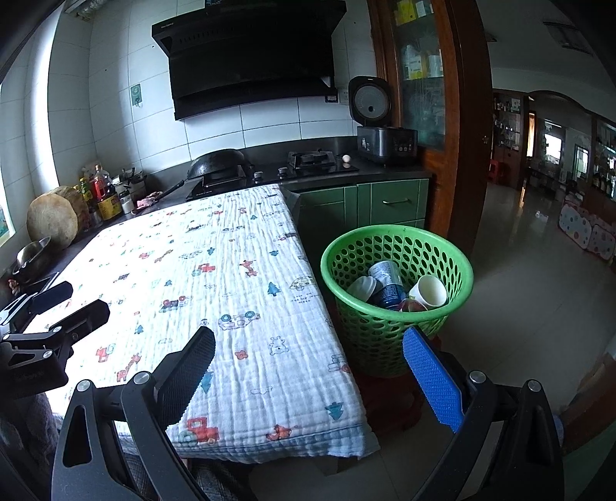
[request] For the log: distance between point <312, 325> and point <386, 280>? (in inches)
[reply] My estimate is 9.0 inches.
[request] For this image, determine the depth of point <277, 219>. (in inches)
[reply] Point <277, 219> sits about 20.8 inches away.
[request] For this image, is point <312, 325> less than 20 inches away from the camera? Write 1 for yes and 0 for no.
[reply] 1
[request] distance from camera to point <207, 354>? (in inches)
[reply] Somewhere near 3.9 inches.
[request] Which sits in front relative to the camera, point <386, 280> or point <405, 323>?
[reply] It's point <405, 323>.
